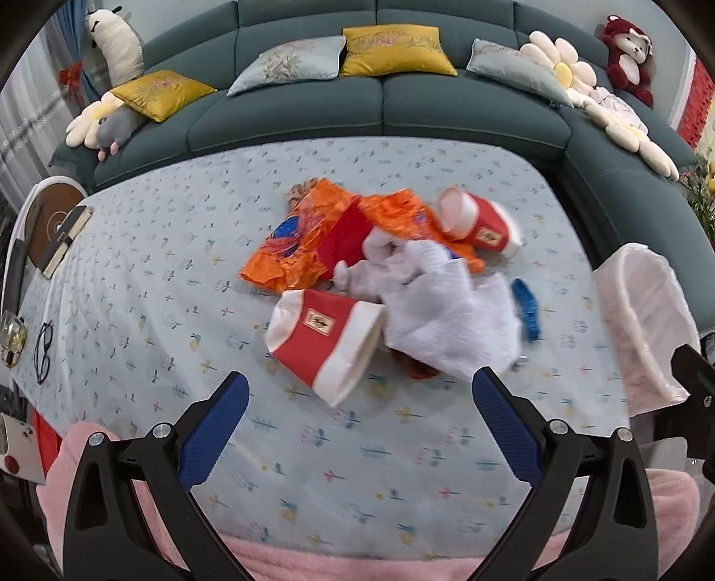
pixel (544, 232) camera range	30.8 centimetres
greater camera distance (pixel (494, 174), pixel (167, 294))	Pixel (494, 174)
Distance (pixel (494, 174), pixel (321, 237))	29.8 centimetres
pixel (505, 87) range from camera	71.0 centimetres
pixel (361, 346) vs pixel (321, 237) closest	Pixel (361, 346)
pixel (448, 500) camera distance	16.8 centimetres
